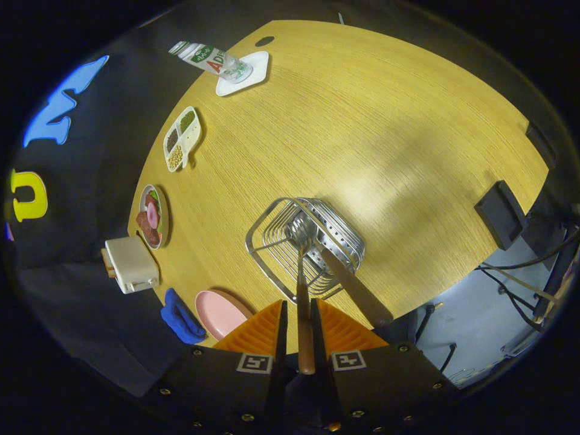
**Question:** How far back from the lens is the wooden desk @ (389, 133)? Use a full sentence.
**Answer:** The estimated depth of the wooden desk @ (389, 133) from the camera is 21 cm.

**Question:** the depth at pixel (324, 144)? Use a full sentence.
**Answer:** Seen from the camera, pixel (324, 144) lies at a depth of 26 cm.

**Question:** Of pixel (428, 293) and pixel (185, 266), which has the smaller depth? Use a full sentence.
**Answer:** When pixel (428, 293) and pixel (185, 266) are compared by distance to the camera, the closer is pixel (428, 293).

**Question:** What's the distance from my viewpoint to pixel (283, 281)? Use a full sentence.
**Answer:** Pixel (283, 281) sits 30 cm from the camera.

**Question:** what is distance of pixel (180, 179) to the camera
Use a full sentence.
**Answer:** Pixel (180, 179) is at a depth of 44 cm.

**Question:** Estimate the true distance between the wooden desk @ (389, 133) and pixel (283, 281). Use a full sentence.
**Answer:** Measured in 3D, the distance from the wooden desk @ (389, 133) to pixel (283, 281) is 29 cm.

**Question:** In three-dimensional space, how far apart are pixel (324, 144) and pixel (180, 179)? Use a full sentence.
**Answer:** The distance of pixel (324, 144) from pixel (180, 179) is about 37 cm.

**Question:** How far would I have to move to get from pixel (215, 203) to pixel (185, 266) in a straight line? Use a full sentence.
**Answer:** From pixel (215, 203) to pixel (185, 266) it is 22 cm.

